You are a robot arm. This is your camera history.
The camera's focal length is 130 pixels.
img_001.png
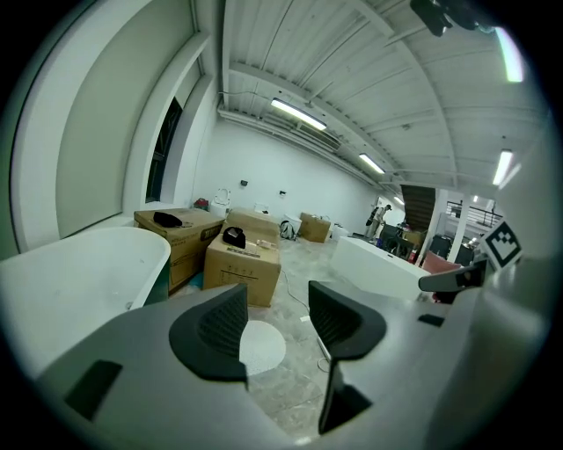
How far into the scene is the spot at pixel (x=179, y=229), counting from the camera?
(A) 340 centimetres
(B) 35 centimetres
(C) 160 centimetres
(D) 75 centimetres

(D) 75 centimetres

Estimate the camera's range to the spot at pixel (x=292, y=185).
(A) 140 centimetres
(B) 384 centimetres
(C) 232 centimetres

(B) 384 centimetres

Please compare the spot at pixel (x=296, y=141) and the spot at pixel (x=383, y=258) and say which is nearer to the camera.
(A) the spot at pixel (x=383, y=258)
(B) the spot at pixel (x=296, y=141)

(A) the spot at pixel (x=383, y=258)

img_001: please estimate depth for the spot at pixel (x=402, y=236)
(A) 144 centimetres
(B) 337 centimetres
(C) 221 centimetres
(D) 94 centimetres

(B) 337 centimetres

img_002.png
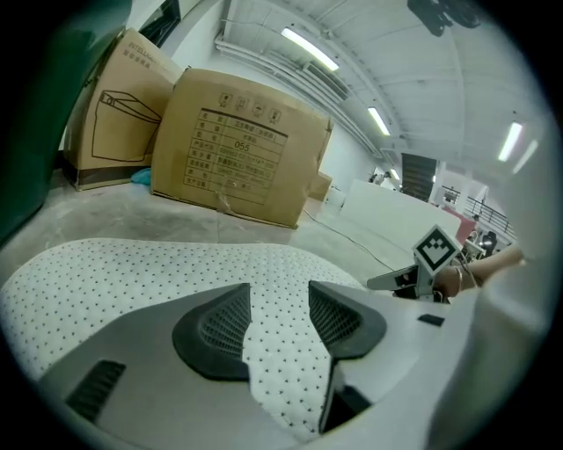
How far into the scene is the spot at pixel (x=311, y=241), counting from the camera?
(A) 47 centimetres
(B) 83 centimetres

(A) 47 centimetres

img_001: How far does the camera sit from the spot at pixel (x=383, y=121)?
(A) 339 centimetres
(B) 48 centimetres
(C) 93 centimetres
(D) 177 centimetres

(D) 177 centimetres

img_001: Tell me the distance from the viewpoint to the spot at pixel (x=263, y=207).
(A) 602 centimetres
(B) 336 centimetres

(B) 336 centimetres

